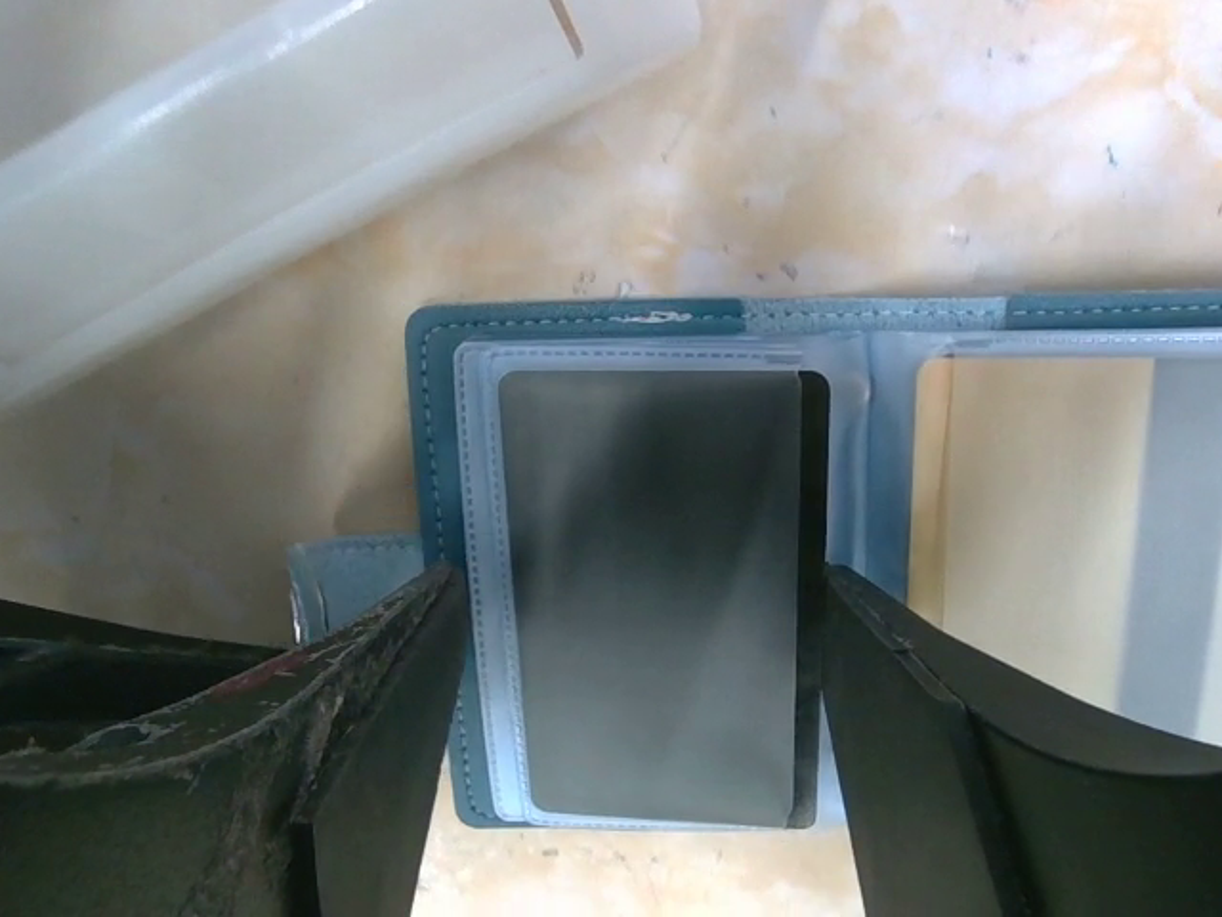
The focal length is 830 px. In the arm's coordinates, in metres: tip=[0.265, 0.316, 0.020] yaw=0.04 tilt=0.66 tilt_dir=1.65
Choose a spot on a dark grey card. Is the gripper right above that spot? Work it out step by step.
Dark grey card: pixel (650, 457)
Spot straight below the gripper: (643, 577)
Offset right in the image ≈ 0.002 m
Offset up in the image ≈ 0.023 m
Image right, in the arm's axes = (cos(yaw), sin(yaw)) = (cos(0.04), sin(0.04)) = (0.999, 0.040)
Image up, in the arm's axes = (-sin(yaw), cos(yaw)) = (-0.040, 0.999)
Move = offset right × image right + offset up × image up = 0.002 × (0.999, 0.040) + 0.023 × (-0.040, 0.999) = (0.001, 0.023) m
Goal = tip + move = (0.265, 0.316) + (0.001, 0.023) = (0.266, 0.339) m
Distance to move = √(0.001² + 0.023²) = 0.023 m
Lined up (within 0.02 m)? 0.023 ≥ 0.02, so no
